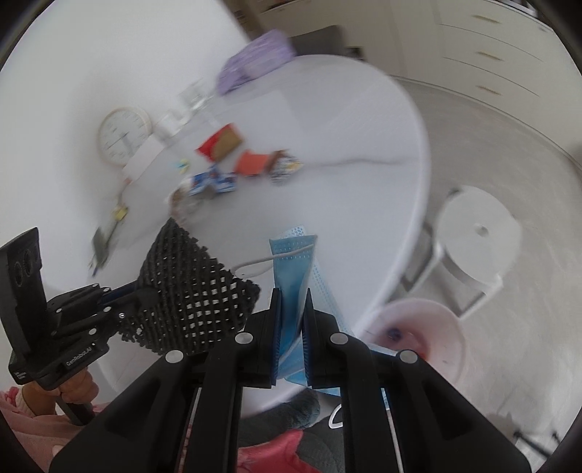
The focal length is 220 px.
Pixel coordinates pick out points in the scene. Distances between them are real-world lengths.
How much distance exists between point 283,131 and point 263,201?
0.181m

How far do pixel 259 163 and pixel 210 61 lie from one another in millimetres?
847

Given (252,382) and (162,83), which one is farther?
(162,83)

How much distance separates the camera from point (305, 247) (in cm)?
11.5

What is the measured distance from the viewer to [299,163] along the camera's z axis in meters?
0.361

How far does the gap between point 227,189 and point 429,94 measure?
1.881 m

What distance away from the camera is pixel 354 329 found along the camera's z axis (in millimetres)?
220

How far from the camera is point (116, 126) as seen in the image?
630 millimetres

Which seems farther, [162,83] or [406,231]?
[162,83]

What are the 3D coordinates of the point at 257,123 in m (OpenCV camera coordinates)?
(-0.079, -0.285, 0.492)

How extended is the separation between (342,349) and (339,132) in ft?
1.226

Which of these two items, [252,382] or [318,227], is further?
[318,227]

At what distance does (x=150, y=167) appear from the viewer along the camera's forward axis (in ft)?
2.418

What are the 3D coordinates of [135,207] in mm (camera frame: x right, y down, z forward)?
(-527, -110, 627)

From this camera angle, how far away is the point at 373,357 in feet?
0.222

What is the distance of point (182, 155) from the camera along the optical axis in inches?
24.28

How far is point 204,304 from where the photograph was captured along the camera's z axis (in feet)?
0.547

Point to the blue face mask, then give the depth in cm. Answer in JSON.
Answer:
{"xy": [291, 269], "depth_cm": 11.5}
